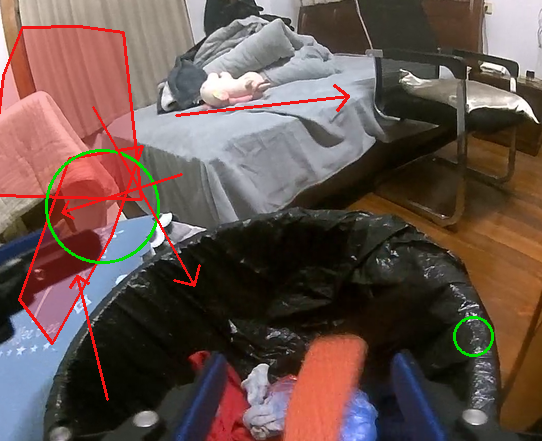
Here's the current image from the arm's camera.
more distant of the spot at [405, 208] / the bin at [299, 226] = The spot at [405, 208].
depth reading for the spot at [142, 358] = 0.274 m.
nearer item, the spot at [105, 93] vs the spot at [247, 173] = The spot at [247, 173].
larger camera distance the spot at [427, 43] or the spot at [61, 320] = The spot at [427, 43].
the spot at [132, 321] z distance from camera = 0.282 m.
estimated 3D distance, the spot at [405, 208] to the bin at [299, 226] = 1.028 m.
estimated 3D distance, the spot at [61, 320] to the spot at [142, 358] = 0.123 m.
